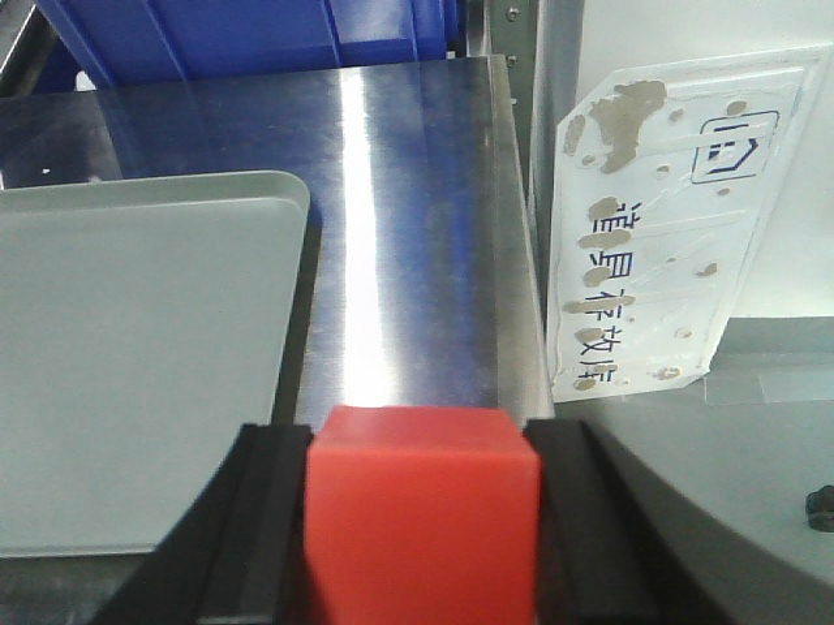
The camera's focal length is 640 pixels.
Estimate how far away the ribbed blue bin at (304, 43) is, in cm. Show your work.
True size ≈ 31.4 cm
Edges: (65, 43), (446, 43)
Apparent size = 446 − 65 = 381 px
Distance from the camera = focal length × true size / apparent size = 640 × 31.4 / 381 = 52.7 cm
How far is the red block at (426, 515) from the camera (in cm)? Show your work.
True size ≈ 3.2 cm
Edges: (305, 515), (537, 515)
Apparent size = 537 − 305 = 232 px
Distance from the camera = focal length × true size / apparent size = 640 × 3.2 / 232 = 8.8 cm
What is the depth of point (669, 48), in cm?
72.8
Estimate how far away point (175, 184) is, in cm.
42.8
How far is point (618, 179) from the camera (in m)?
0.83
